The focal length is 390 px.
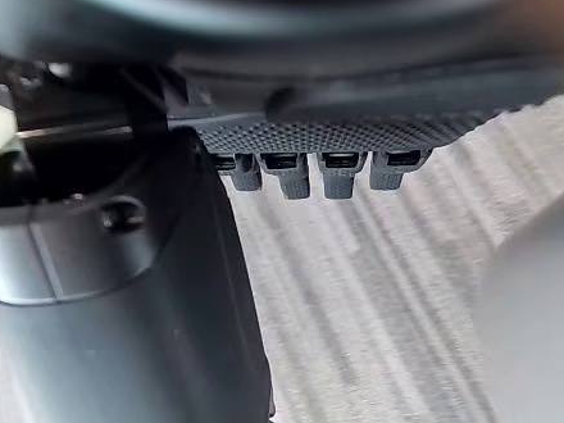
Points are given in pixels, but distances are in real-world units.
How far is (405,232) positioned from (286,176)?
0.517 metres

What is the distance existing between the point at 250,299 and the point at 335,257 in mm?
568

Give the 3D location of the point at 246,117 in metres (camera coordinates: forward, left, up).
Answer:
(0.062, 0.005, 0.014)

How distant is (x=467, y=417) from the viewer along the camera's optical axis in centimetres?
50.2

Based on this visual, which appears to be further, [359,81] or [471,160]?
[471,160]

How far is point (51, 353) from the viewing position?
1.80 inches

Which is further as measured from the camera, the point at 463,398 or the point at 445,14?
the point at 463,398

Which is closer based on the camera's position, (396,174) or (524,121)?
(396,174)

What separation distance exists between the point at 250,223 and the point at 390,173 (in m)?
0.601

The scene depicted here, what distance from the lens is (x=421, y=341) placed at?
1.804 ft

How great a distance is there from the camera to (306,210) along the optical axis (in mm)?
671

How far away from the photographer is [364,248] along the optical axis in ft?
2.022

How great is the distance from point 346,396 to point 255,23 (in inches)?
24.38

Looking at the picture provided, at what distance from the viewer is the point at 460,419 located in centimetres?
50.5

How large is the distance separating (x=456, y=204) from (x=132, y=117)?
595 mm

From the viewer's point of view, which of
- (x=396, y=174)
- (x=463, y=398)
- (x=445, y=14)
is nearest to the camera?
(x=445, y=14)

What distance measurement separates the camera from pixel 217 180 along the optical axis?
0.067 meters

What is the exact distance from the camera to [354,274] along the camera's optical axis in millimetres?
613

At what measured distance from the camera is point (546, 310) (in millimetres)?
78

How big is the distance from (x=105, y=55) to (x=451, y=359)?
59.3cm

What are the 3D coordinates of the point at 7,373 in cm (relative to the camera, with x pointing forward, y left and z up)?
(87.8, 62.8, -37.2)

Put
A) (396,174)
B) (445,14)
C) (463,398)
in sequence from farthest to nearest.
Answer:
(463,398) → (396,174) → (445,14)

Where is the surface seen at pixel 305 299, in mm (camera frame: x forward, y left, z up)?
(636, -41, -148)
